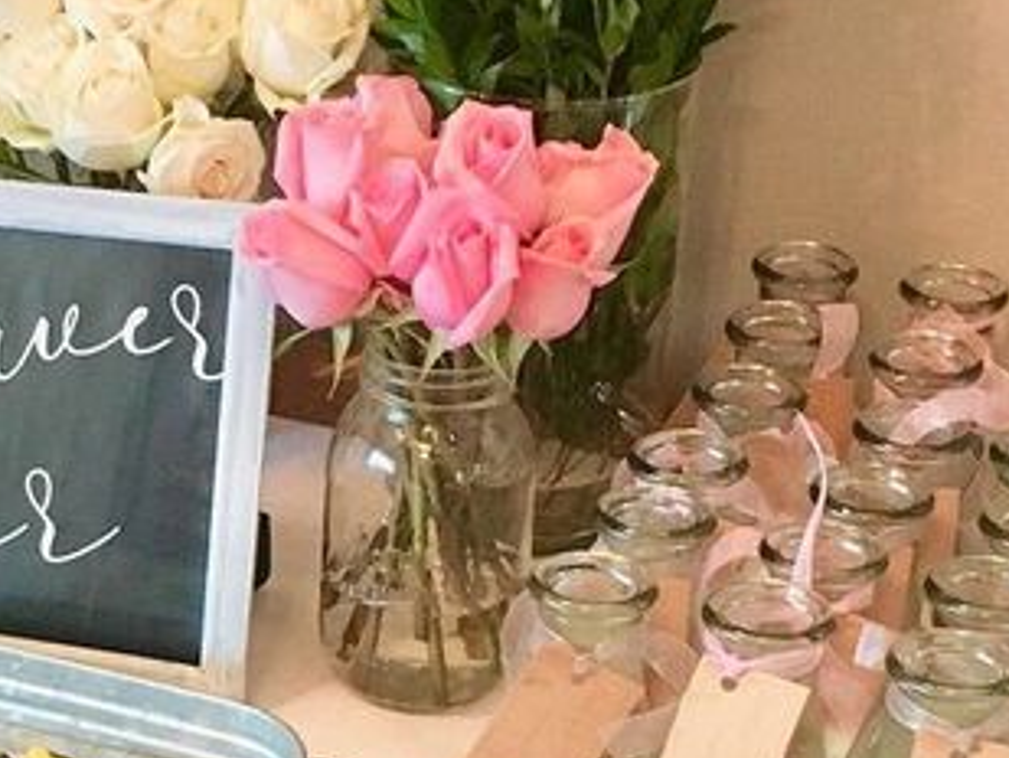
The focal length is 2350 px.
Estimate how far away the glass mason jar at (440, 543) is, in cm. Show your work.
Edge pixels: (442, 359), (419, 714)
Physical size ~ 16.0 cm
Size in the image = sqrt((442 - 419)**2 + (714 - 359)**2) = 356 px
Depth = focal length * physical size / size in the image = 2350 * 16.0 / 356 = 105.6 cm
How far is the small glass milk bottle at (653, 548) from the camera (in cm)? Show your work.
Edge pixels: (654, 479), (655, 632)
Physical size ~ 6.4 cm
Size in the image = sqrt((655 - 654)**2 + (632 - 479)**2) = 153 px
Depth = focal length * physical size / size in the image = 2350 * 6.4 / 153 = 98.3 cm
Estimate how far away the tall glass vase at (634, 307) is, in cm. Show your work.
Edge pixels: (607, 98), (579, 542)
Physical size ~ 22.2 cm
Size in the image = sqrt((607 - 579)**2 + (542 - 98)**2) = 445 px
Depth = focal length * physical size / size in the image = 2350 * 22.2 / 445 = 117.2 cm
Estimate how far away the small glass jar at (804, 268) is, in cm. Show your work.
Edge pixels: (750, 271), (859, 271)
Physical size ~ 5.5 cm
Size in the image = 859 - 750 = 109 px
Depth = focal length * physical size / size in the image = 2350 * 5.5 / 109 = 118.6 cm
